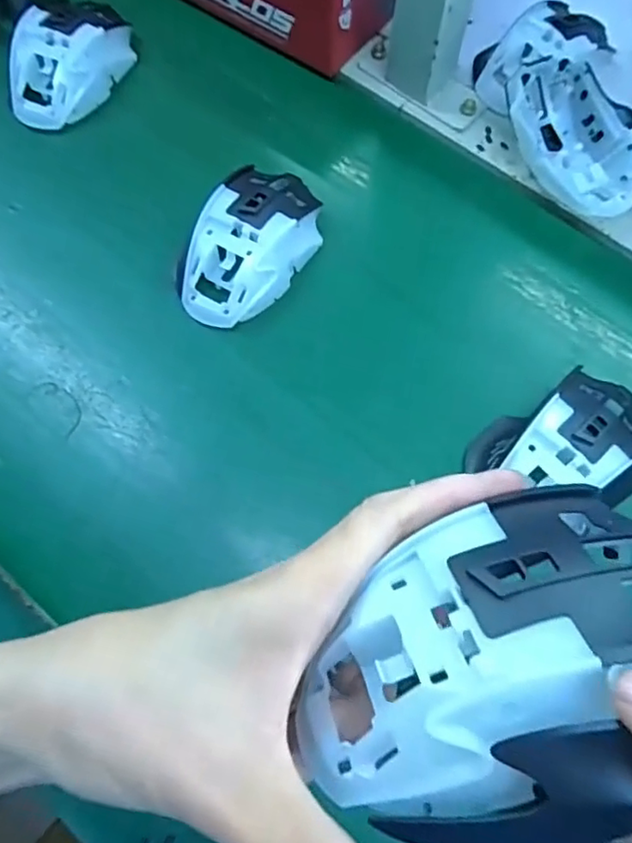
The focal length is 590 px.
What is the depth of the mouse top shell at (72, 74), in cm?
41.7
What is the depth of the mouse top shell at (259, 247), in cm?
36.6
